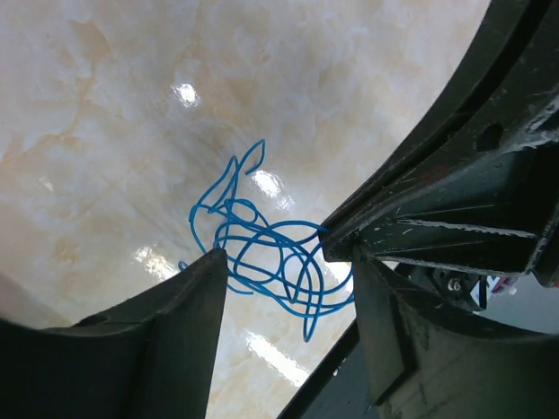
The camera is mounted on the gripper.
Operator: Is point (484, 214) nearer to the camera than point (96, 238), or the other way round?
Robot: point (484, 214)
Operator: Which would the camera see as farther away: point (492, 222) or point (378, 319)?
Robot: point (492, 222)
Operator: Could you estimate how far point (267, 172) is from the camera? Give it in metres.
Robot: 0.243 meters
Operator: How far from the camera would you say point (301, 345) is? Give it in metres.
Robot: 0.284 meters
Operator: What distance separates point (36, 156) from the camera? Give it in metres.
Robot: 0.179 meters
